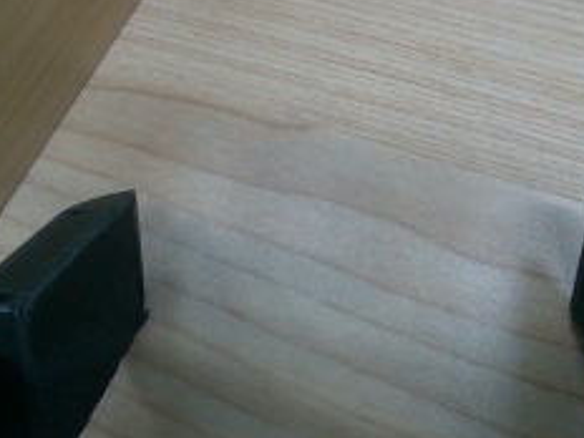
Q: Is the point at [303, 59] less than 2 inches from the camera? Write 1 for yes and 0 for no.
A: 0
Q: how far is it the point at [200, 187] to the point at [539, 336]
Round it.
A: It comes to 3 inches.
Q: What's the distance to the point at [557, 295] from the camera position? Round it.
A: That's 4 inches.
Q: How far into the scene is the point at [200, 187], counting from the camera? Round it.
A: The point at [200, 187] sits about 5 inches away.
Q: From the camera's point of view, which is nearer: the point at [446, 69] or the point at [293, 295]?
A: The point at [293, 295].
Q: please estimate depth for the point at [373, 192]
Round it.
A: 5 inches from the camera.
